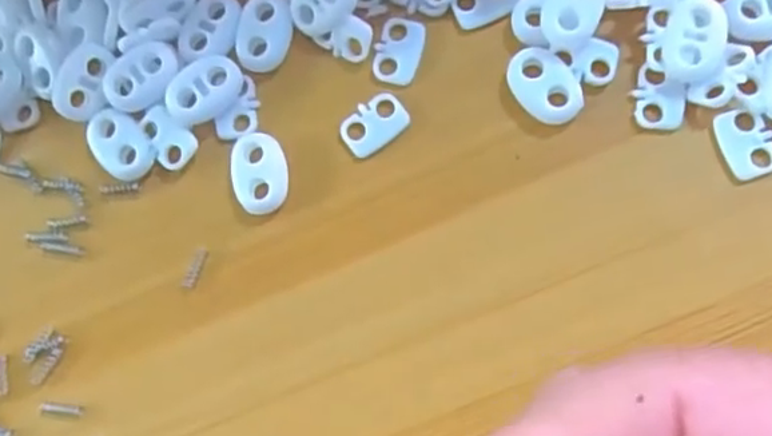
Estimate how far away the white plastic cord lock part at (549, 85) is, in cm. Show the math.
Opposite edges: (513, 55), (575, 117)
Actual size ≈ 2.3 cm
Apparent size = √((575 − 513)² + (117 − 55)²) = 88 px
Focal length ≈ 800 px
Depth = focal length × actual size / apparent size = 800 × 2.3 / 88 = 20.9 cm
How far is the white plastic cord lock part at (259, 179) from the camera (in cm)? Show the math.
Opposite edges: (259, 132), (259, 215)
Actual size ≈ 2.3 cm
Apparent size = 215 − 132 = 83 px
Depth = focal length × actual size / apparent size = 800 × 2.3 / 83 = 22.2 cm
